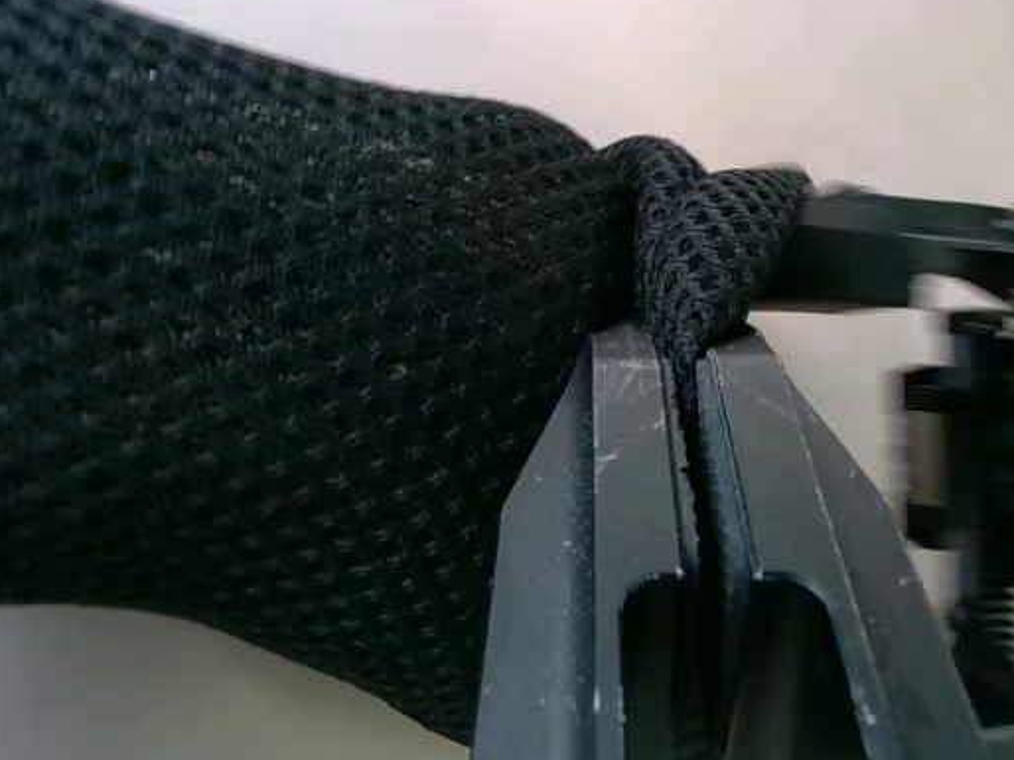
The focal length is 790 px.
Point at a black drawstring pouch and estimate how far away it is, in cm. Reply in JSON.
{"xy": [296, 405], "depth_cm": 7.6}
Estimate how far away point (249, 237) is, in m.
0.082
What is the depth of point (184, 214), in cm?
8.0
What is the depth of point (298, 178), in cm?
9.4
